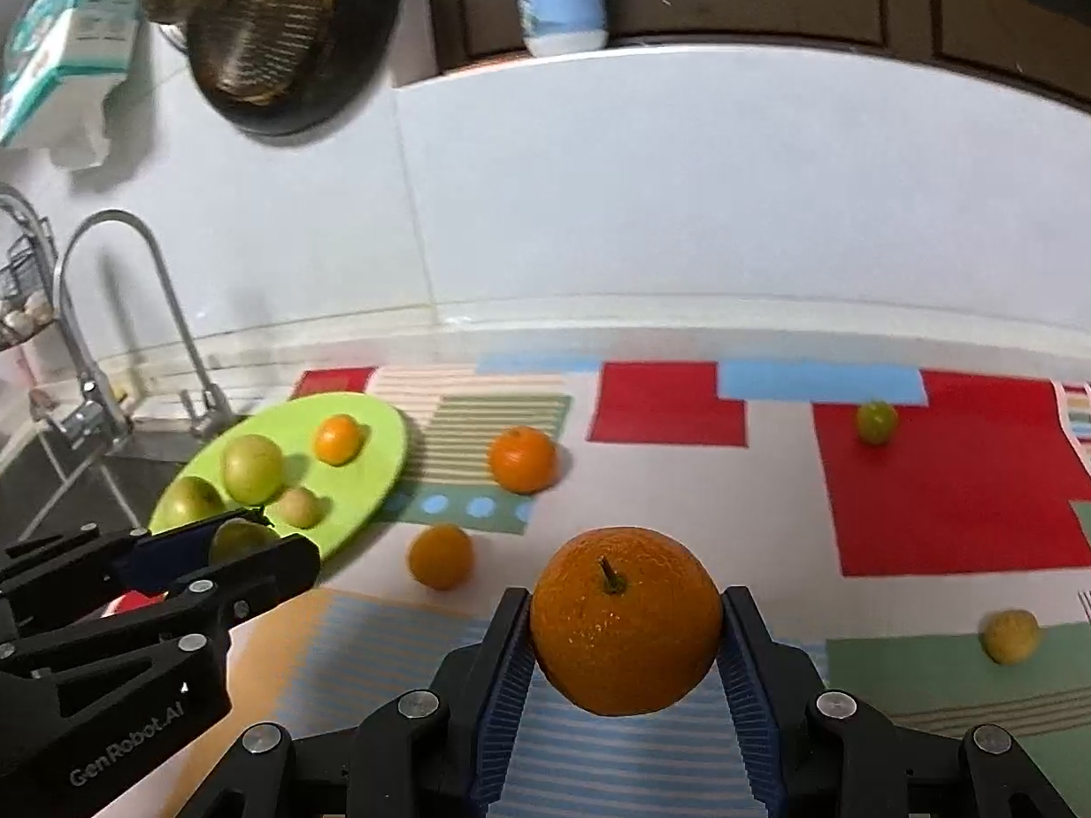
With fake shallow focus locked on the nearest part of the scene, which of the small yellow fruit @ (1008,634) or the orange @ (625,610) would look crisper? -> the orange
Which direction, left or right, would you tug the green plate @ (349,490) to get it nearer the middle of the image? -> right
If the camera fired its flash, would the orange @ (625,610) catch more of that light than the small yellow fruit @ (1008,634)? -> yes
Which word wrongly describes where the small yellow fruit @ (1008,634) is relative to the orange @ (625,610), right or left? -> left
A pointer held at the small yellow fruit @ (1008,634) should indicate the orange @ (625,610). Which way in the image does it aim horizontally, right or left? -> left
